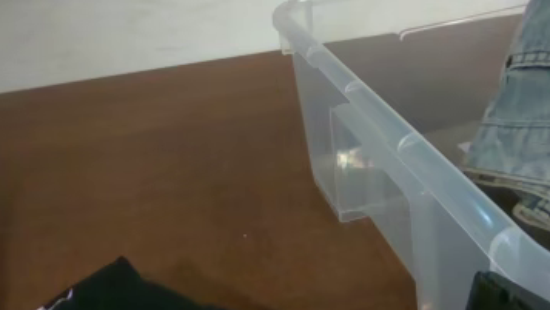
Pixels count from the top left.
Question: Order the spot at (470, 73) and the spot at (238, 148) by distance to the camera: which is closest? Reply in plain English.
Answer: Weighing the spot at (470, 73) against the spot at (238, 148) for camera distance, the nearer is the spot at (470, 73).

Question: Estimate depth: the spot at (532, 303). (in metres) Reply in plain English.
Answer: From the lens, the spot at (532, 303) is about 0.08 meters away.

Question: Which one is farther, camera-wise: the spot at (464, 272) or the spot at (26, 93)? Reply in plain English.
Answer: Measured from the camera, the farther of the spot at (464, 272) and the spot at (26, 93) is the spot at (26, 93).

